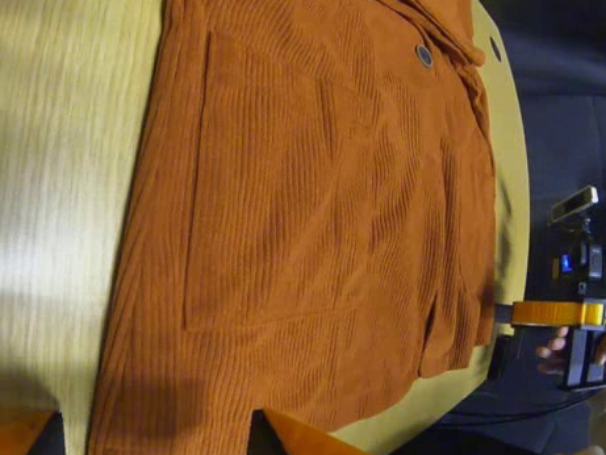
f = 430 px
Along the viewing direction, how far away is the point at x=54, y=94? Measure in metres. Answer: The camera is 0.119 metres from the point at x=54, y=94.
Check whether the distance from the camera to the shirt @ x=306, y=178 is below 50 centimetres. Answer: Yes
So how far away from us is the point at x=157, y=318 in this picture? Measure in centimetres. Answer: 14.5 centimetres or so.
